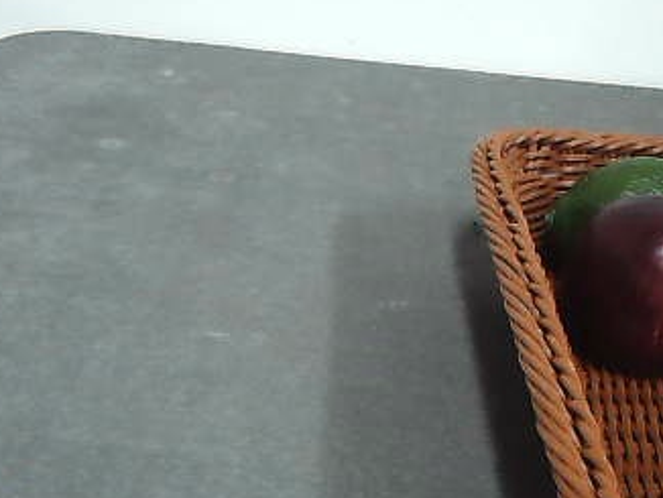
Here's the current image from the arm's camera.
Question: How far off is the dark maroon fruit at (x=657, y=277) from whoever took this picture? (in centimetres) Digits only.
Answer: 33.0

Question: How far into the scene is the point at (x=47, y=228), counting from the camera? (in centimetres) Digits only.
Answer: 44.6

Question: camera to the bare desk at (x=45, y=352) distance pls
(in centimetres) Digits only.
Answer: 35.4

Question: The green fruit at (x=651, y=188) and the point at (x=533, y=263): which one is nearer to the camera?
Answer: point at (x=533, y=263)

Question: Say which is more distant from the camera: the point at (x=578, y=37) or the point at (x=149, y=364).
Answer: point at (x=578, y=37)

